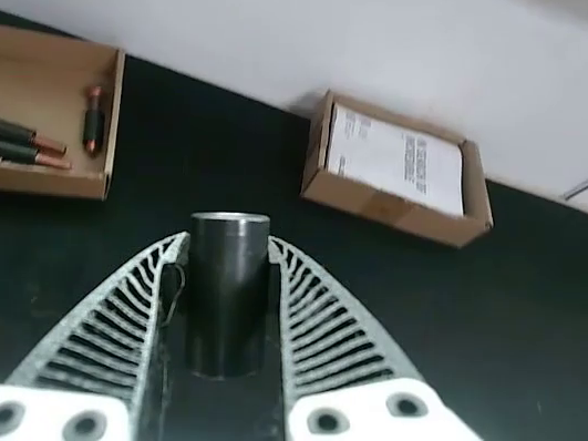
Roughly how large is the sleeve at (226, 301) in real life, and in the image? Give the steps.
True size ≈ 3.9 cm
Edges: (221, 378), (232, 213)
Size in pixels = √((232 - 221)² + (378 - 213)²) = 165 px
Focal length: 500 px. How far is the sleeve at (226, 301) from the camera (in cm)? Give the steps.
Depth = focal length · true size / size in pixels = 500 · 3.9 / 165 = 11.8 cm
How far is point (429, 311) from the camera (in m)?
0.480
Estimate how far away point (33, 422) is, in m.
0.073
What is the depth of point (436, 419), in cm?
7.5
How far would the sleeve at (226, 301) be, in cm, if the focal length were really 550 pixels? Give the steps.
Depth = focal length · true size / size in pixels = 550 · 3.9 / 165 = 13.0 cm
